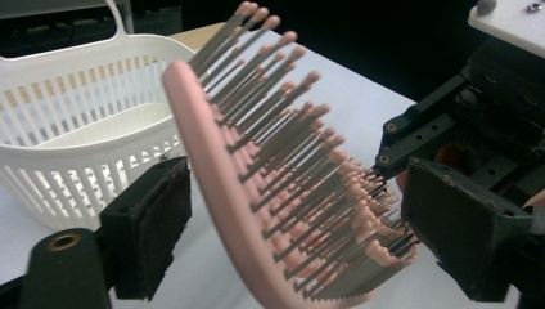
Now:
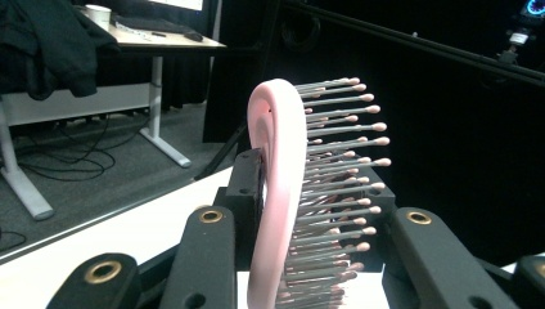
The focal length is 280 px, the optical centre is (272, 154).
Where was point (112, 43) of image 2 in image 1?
out of view
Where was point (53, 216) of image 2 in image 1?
hidden
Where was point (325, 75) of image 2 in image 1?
out of view
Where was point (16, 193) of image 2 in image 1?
out of view
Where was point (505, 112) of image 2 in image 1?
out of view
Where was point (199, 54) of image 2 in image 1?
out of view
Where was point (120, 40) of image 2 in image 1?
out of view
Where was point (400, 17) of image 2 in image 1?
out of view
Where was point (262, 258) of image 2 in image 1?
moved
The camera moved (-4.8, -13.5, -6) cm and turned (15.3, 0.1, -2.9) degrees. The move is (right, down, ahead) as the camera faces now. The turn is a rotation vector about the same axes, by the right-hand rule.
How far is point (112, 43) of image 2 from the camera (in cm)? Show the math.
Match in image 1: out of view, so can't triangulate
Depth ≈ 85.5 cm
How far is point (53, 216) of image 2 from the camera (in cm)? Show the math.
Match in image 1: hidden, so can't triangulate
Depth ≈ 118.3 cm
